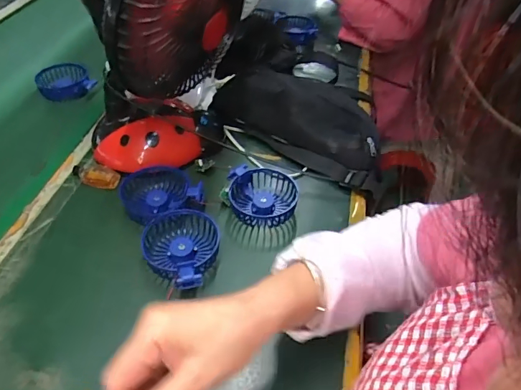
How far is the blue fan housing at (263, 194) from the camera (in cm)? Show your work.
Edge pixels: (227, 197), (298, 197)
Physical size ≈ 9.4 cm
Size in pixels = 298 − 227 = 71 px
Focal length ≈ 430 px
Distance = focal length × physical size ÷ size in pixels = 430 × 9.4 ÷ 71 = 56.9 cm
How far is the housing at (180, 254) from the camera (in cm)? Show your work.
Edge pixels: (180, 209), (180, 289)
Physical size ≈ 9.4 cm
Size in pixels = 289 − 209 = 80 px
Distance = focal length × physical size ÷ size in pixels = 430 × 9.4 ÷ 80 = 50.5 cm
